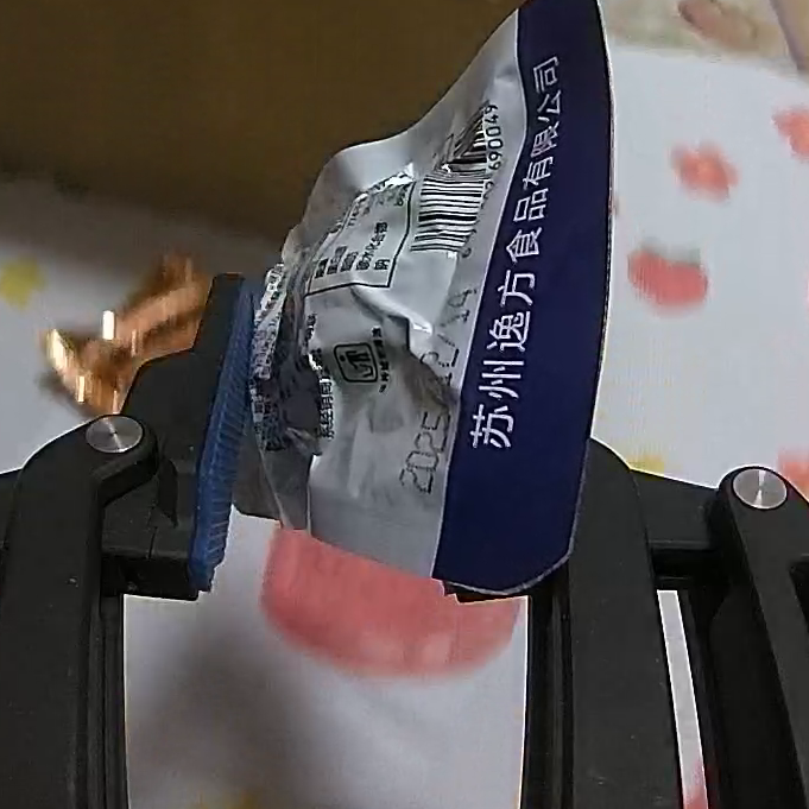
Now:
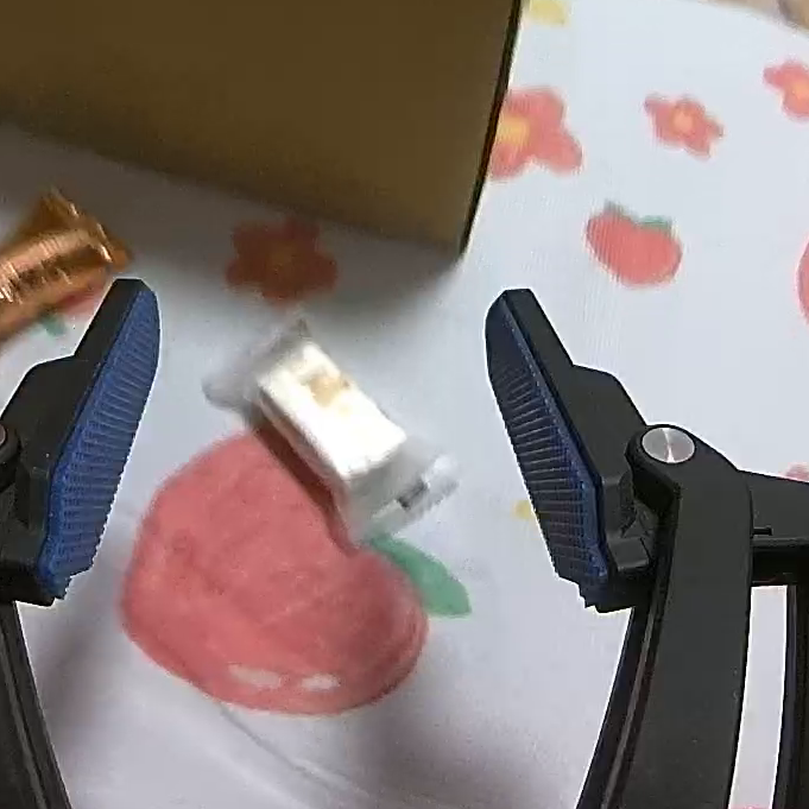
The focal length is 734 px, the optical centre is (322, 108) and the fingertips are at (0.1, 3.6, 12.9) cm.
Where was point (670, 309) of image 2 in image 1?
[701, 331]
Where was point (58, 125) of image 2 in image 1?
[155, 197]
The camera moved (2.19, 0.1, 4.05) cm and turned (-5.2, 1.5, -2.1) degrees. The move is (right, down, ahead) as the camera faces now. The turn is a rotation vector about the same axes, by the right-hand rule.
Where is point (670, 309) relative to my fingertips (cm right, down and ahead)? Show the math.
In image 1: (701, 331)
Lens distortion: too large to triangulate
Estimated depth: about 20.5 cm
Right of the camera: about 10.9 cm
Down from the camera: about 6.3 cm
Offset = (right, down, depth) - fingertips = (10.9, 6.3, 20.5) - (0.1, 3.6, 12.9) = (10.8, 2.7, 7.6) cm
Is that point where the fingertips would close? no
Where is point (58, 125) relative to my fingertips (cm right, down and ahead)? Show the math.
In image 1: (155, 197)
Lens distortion: too large to triangulate
Estimated depth: about 25.2 cm
Right of the camera: about -9.5 cm
Down from the camera: about 0.6 cm
Offset = (right, down, depth) - fingertips = (-9.5, 0.6, 25.2) - (0.1, 3.6, 12.9) = (-9.6, -3.0, 12.3) cm
Is that point where the fingertips would close? no
